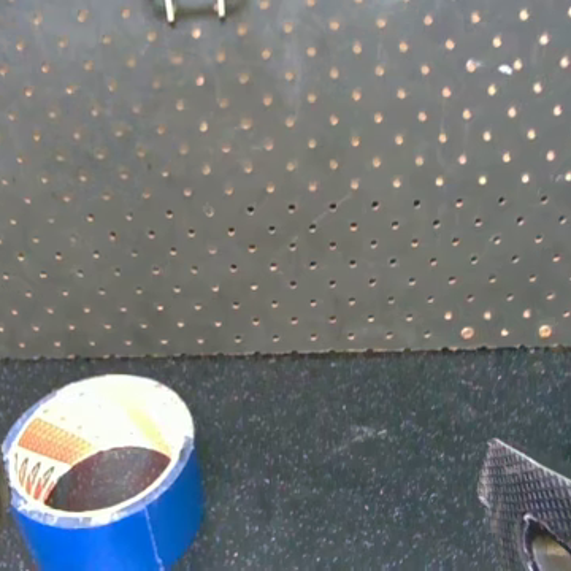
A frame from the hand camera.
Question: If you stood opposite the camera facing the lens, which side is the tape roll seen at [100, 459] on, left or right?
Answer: right

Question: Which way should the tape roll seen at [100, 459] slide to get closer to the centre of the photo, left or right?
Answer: right

